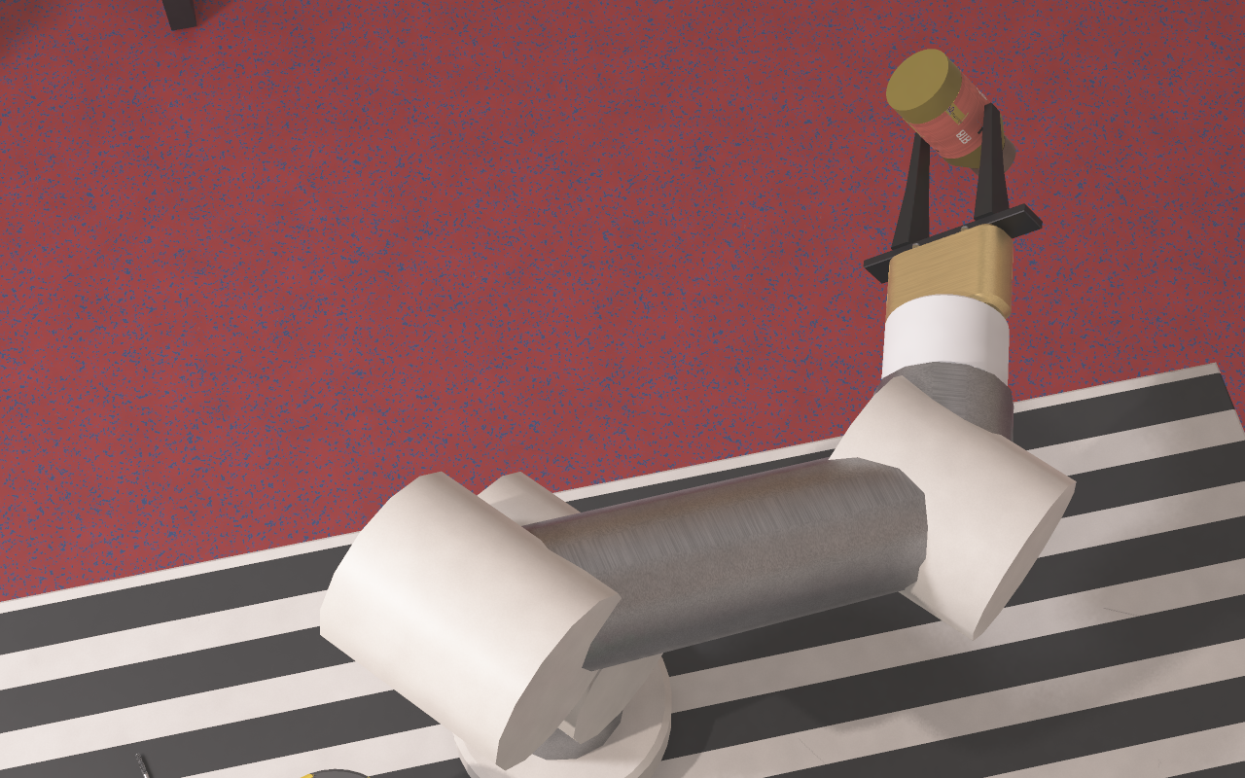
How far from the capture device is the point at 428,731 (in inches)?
50.93

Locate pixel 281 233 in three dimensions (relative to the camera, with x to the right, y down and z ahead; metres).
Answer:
(-0.405, -0.184, 2.480)

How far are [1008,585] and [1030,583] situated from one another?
0.20m

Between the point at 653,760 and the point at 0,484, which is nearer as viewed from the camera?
the point at 653,760

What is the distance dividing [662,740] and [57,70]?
1.65m

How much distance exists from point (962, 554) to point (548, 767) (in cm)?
29.9

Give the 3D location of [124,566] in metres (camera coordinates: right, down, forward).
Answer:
(-0.541, 0.193, 2.274)

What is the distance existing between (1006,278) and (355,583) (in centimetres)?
43.6

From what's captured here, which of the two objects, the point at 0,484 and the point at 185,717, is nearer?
the point at 185,717

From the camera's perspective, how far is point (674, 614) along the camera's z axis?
104.9cm

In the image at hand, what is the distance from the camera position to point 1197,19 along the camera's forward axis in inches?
103.12

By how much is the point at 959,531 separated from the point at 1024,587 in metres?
0.25

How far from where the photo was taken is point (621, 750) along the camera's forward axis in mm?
1250

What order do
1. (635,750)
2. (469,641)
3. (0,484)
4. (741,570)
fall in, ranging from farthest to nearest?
1. (0,484)
2. (635,750)
3. (741,570)
4. (469,641)

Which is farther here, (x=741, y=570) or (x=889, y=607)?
(x=889, y=607)

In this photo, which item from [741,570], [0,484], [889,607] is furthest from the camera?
[0,484]

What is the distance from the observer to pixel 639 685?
3.831 feet

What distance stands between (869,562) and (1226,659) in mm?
337

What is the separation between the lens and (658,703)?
126.4cm

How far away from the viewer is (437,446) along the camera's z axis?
2341 mm

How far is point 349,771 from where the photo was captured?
115.6 centimetres

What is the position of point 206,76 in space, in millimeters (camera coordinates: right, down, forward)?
(-516, -388, 2594)

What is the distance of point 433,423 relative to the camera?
235.5cm
